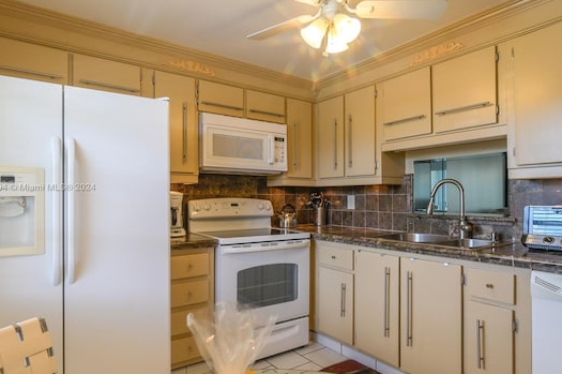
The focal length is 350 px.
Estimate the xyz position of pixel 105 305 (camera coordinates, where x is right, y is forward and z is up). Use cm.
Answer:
(-85, 173, -58)

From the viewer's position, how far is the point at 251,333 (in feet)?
2.54

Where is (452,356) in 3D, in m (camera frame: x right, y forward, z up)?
(0.93, 1.83, -0.92)

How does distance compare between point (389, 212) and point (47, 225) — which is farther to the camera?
point (389, 212)

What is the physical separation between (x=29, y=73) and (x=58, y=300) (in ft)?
4.59

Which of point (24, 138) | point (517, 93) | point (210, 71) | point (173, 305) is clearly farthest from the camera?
point (210, 71)

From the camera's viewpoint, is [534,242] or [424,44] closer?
[534,242]

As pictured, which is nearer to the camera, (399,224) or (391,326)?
(391,326)

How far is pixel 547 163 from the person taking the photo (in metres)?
1.77

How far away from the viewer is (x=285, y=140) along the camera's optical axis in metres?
3.11

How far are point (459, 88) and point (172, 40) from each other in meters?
2.01

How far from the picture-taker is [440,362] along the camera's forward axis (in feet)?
6.20

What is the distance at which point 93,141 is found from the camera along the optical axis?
1738 millimetres

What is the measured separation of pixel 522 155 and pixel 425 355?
1262mm

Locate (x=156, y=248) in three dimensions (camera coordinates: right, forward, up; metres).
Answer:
(-0.66, 1.89, -0.33)

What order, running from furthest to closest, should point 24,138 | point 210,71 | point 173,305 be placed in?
point 210,71, point 173,305, point 24,138

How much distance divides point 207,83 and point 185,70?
0.60 ft

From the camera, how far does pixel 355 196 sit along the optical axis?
328cm

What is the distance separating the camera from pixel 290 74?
3.17 meters

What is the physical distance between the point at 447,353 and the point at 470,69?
170 centimetres

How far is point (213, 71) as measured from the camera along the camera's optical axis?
2844 millimetres

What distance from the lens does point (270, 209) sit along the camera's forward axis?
3249mm

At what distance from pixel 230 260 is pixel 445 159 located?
1.77 meters
